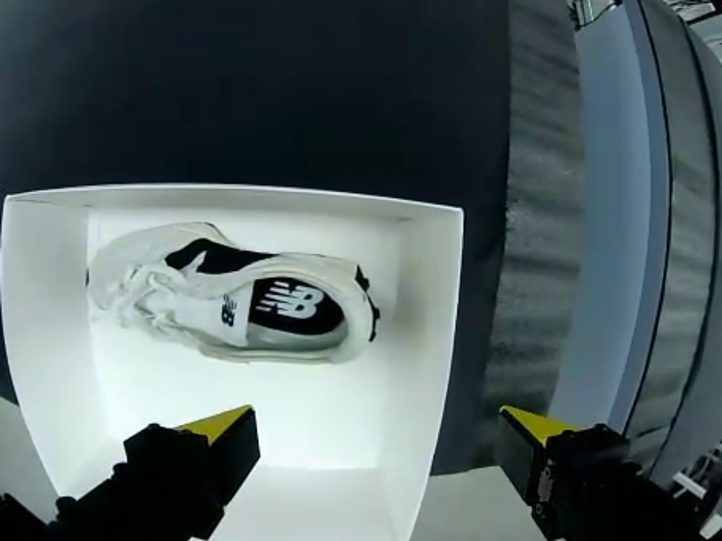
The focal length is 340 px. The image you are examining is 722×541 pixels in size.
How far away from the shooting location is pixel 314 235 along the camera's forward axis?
0.327 metres

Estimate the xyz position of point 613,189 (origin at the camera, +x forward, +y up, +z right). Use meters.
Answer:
(0.439, 0.144, 0.424)

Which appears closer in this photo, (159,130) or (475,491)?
(159,130)

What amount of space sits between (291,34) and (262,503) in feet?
1.685

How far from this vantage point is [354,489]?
323mm

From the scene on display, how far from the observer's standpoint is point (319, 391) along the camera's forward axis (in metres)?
0.343

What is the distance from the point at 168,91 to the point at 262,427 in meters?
0.397

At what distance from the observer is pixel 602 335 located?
46.2cm

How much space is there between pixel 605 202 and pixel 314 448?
566 mm

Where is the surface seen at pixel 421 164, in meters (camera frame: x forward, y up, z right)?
(0.334, 0.111, 0.062)

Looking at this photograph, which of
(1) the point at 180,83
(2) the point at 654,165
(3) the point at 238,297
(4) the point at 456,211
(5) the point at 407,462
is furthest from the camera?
(2) the point at 654,165

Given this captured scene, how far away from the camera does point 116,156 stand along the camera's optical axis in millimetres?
295

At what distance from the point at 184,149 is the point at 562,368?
1.757ft

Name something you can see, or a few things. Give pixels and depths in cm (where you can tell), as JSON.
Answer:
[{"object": "white-box shoe", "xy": [241, 302], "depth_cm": 23.8}, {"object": "white box", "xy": [42, 310]}]

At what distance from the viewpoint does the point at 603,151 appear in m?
0.430

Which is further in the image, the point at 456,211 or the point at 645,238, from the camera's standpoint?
the point at 645,238

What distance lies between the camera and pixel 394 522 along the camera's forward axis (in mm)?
264

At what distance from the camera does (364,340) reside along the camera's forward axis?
24.2 cm
